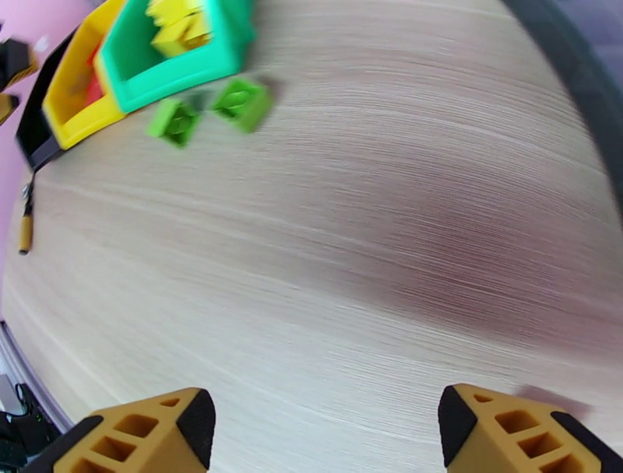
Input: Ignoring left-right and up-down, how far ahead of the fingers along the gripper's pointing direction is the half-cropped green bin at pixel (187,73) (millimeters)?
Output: 182
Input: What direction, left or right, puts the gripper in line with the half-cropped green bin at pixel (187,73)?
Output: left
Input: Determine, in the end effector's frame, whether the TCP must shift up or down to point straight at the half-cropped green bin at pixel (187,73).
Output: up
